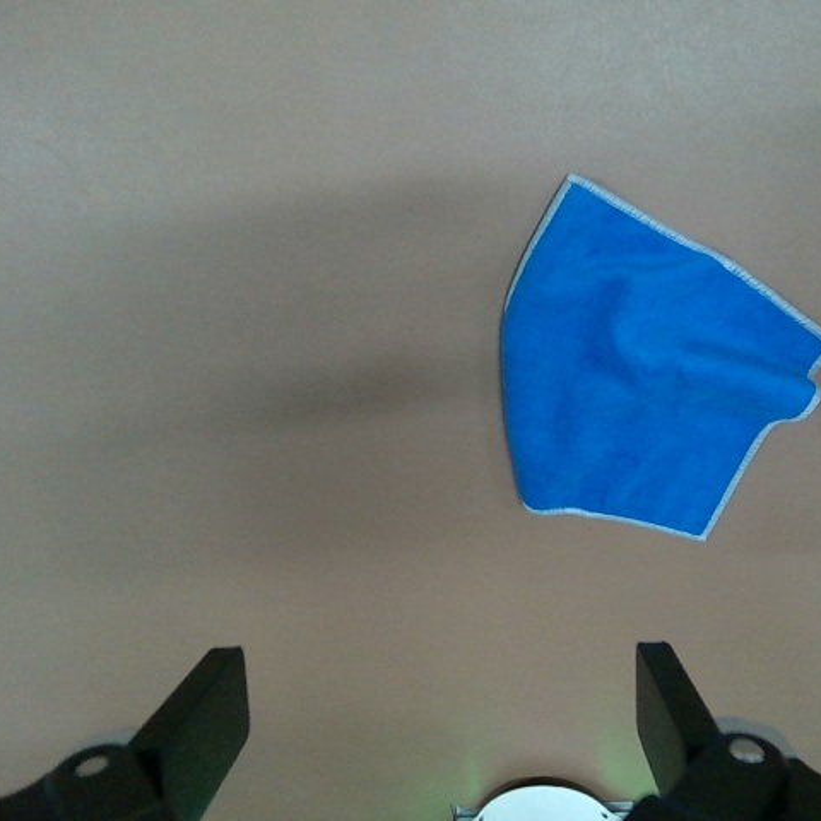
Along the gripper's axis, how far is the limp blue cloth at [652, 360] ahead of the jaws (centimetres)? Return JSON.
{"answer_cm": 29.7}
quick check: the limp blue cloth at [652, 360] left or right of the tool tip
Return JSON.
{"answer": "right"}
